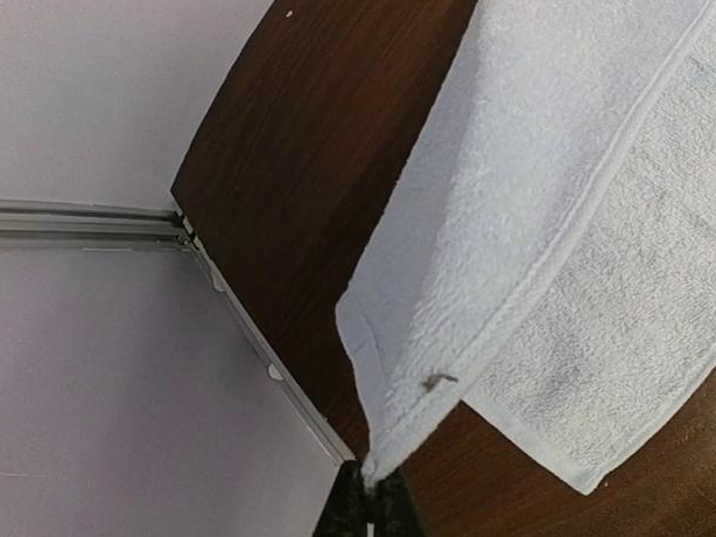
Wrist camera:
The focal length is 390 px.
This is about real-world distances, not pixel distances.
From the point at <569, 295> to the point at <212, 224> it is 0.271 meters.
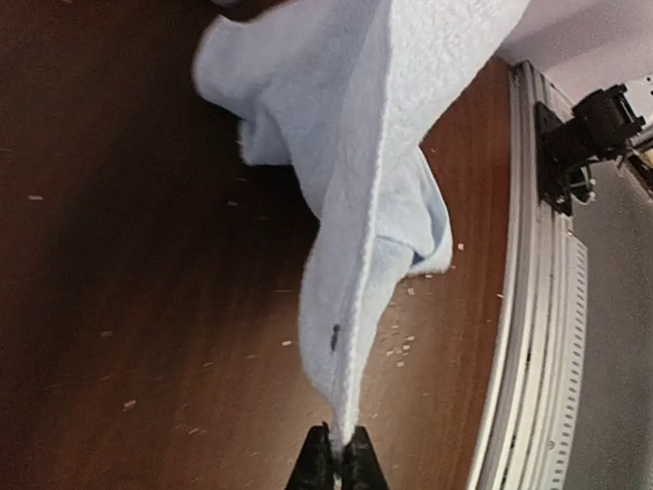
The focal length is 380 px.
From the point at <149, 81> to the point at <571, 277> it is 0.513 meters.
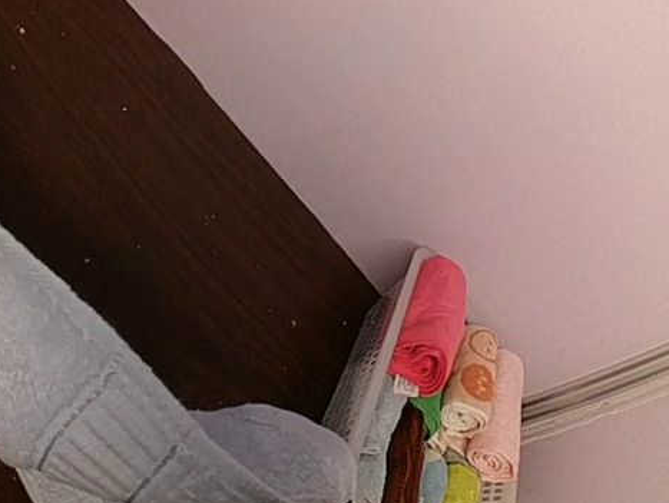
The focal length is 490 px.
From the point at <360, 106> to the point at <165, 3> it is 0.272 meters.
